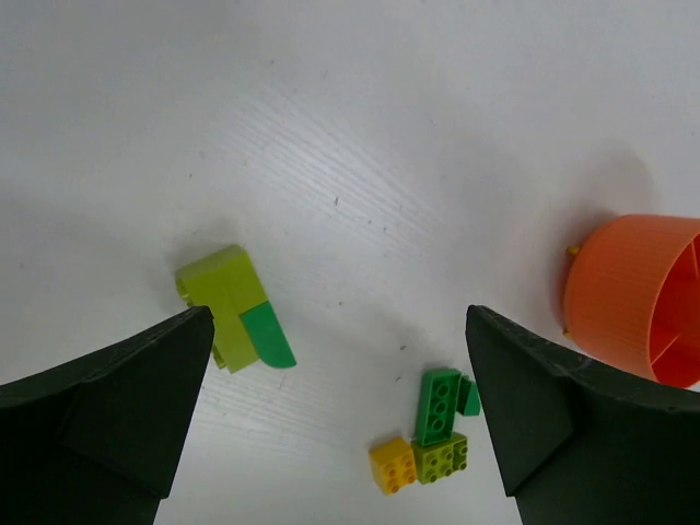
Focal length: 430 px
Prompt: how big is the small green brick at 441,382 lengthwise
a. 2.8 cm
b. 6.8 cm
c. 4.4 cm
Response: b.

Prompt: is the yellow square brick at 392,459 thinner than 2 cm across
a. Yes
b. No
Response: b.

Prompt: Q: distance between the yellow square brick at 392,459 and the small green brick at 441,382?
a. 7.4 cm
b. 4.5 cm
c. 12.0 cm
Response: a.

